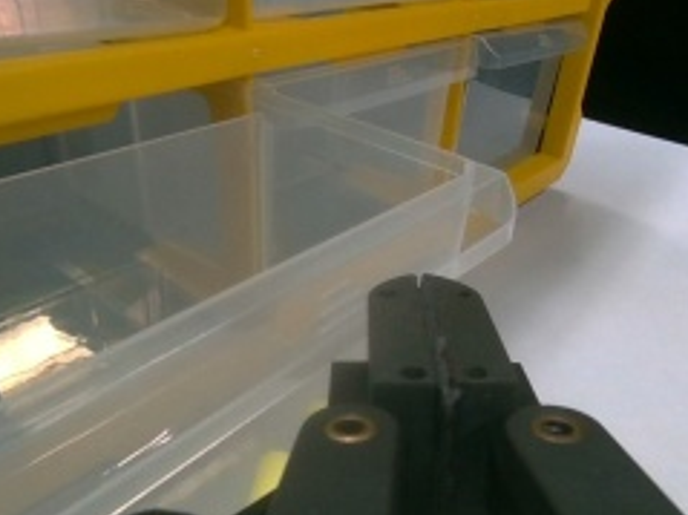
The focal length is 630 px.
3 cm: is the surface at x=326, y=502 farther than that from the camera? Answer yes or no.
yes
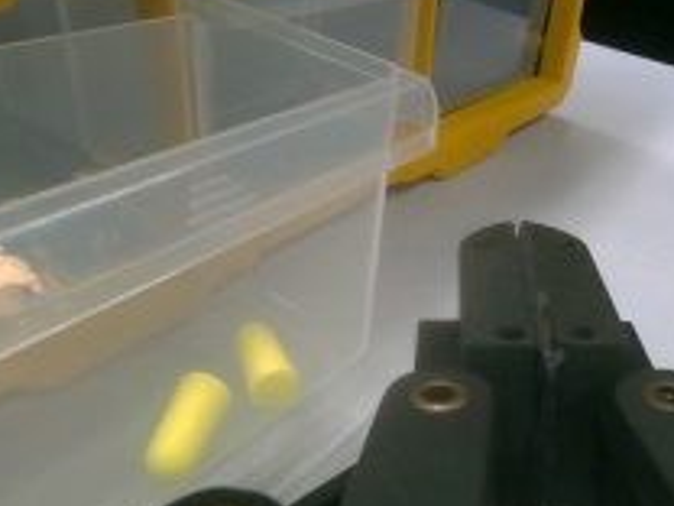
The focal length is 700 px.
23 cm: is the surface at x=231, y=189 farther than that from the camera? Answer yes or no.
no
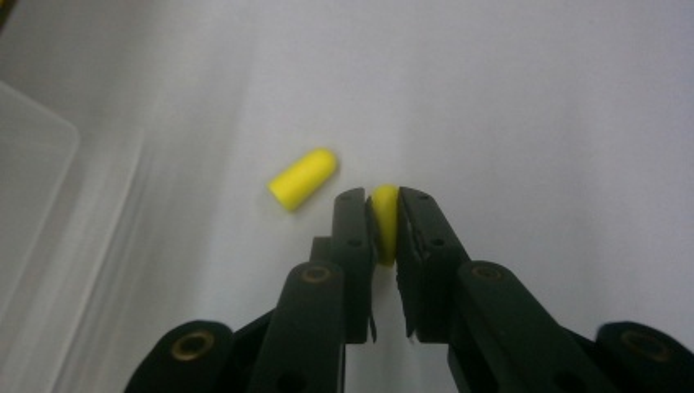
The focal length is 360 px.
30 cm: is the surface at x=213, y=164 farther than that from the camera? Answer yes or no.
no
